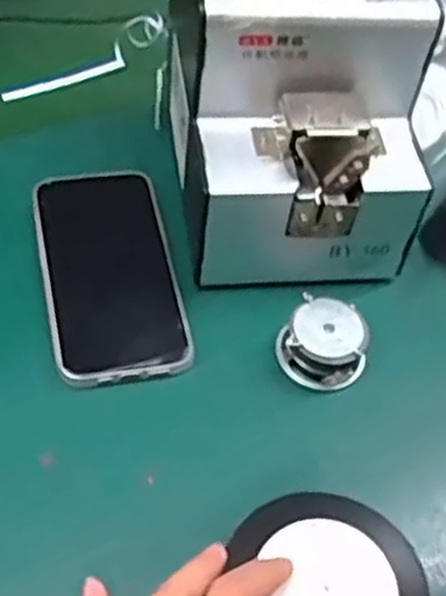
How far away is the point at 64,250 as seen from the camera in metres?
0.474

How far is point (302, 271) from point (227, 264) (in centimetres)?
4.4

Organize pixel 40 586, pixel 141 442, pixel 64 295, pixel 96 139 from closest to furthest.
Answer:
pixel 40 586
pixel 141 442
pixel 64 295
pixel 96 139

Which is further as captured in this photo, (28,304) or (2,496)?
(28,304)

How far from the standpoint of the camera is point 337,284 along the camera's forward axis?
18.64 inches

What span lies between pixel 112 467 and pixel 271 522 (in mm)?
86

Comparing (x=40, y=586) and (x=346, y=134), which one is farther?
(x=346, y=134)

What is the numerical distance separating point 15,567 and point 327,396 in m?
0.186

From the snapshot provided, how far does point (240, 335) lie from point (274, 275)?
0.042 meters

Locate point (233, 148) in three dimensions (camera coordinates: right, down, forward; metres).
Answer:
(0.006, -0.079, 0.436)

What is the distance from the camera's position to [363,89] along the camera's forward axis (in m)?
0.483

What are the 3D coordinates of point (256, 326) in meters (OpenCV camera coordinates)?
(0.020, 0.017, 0.464)

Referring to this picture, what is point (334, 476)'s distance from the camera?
0.416 metres

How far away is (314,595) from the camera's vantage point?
364 mm

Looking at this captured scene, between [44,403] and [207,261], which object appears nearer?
[44,403]

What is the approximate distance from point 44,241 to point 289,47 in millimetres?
178

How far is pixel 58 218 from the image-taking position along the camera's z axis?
0.488 m

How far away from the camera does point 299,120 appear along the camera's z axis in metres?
0.425

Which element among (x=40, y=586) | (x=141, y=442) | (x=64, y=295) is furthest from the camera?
(x=64, y=295)

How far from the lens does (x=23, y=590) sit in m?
0.363

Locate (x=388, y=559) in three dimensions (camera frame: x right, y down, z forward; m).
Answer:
(0.080, 0.127, 0.379)

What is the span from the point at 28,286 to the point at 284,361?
15.2cm

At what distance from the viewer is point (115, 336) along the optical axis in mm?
442
